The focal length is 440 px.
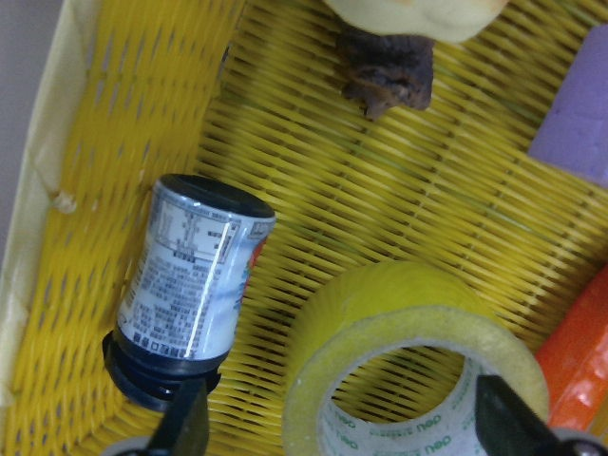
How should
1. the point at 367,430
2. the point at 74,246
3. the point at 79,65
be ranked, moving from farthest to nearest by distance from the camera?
1. the point at 367,430
2. the point at 74,246
3. the point at 79,65

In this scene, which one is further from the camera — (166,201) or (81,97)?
(166,201)

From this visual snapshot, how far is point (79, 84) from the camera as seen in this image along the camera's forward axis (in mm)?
132

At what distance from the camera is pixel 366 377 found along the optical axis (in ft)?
0.782

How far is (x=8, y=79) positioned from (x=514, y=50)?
0.220 m

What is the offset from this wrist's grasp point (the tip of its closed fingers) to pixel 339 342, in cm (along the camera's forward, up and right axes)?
(1.4, 1.3, 0.2)

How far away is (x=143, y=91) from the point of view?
0.158 m

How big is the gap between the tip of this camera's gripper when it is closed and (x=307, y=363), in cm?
2.1

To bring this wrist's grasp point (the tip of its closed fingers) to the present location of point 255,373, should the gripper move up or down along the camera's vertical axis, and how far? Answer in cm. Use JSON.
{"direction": "down", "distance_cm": 2.1}

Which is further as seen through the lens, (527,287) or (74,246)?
(527,287)

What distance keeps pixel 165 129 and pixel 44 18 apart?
0.073m

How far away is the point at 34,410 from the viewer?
0.575 feet

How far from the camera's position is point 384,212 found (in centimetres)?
21.3

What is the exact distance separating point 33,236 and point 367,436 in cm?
18.4

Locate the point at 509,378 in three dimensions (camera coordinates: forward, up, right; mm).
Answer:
(180, -62, 83)

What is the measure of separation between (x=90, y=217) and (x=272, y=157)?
0.081 m

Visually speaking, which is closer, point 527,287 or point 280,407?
point 527,287

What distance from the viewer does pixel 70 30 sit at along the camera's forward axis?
12.3cm

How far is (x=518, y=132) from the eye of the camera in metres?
0.201

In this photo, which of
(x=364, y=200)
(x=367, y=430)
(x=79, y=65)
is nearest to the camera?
(x=79, y=65)

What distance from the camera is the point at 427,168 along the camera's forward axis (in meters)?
0.207

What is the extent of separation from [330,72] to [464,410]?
0.176 metres

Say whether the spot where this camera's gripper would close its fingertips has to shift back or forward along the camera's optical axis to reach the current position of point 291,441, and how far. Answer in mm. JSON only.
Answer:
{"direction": "forward", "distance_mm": 29}

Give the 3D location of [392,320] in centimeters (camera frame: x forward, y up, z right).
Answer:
(17.2, -3.6, 3.4)

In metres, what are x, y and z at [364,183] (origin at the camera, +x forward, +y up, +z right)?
(0.210, 0.021, 0.028)

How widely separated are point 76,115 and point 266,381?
0.167 meters

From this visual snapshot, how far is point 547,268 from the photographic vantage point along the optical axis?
8.74 inches
